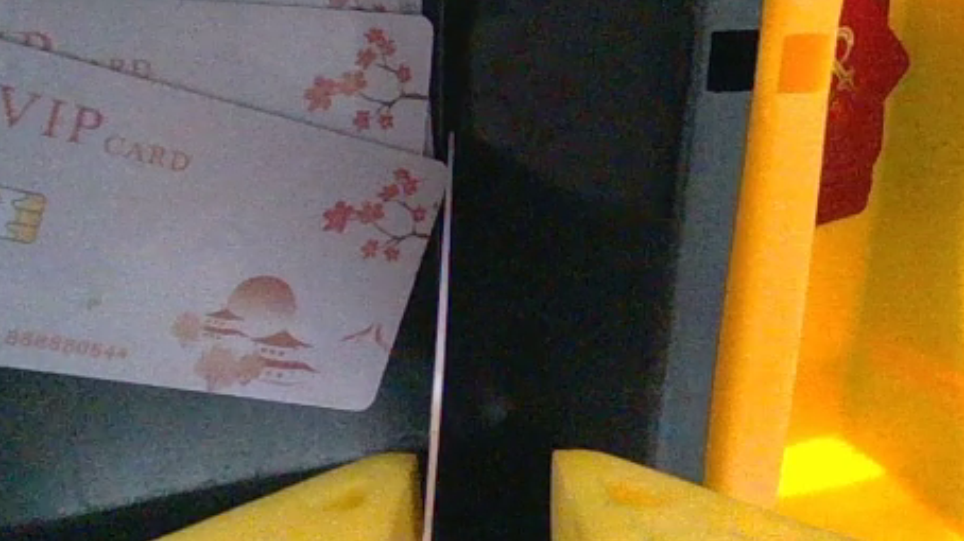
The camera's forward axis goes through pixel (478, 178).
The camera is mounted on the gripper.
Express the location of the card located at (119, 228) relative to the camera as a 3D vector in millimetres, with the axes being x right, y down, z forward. (-62, 8, 143)
